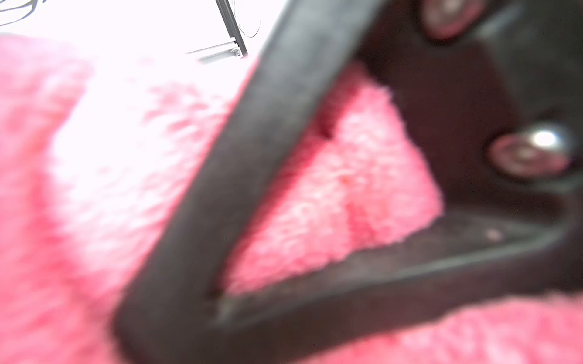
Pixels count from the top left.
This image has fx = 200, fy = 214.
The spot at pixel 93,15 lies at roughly 45.9 centimetres from the camera.
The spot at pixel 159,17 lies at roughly 55.4 centimetres from the camera.
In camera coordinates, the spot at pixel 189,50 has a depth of 60.3 centimetres.
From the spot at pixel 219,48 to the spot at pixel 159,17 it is 17.1 centimetres.
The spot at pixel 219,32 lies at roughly 69.3 centimetres from the camera.
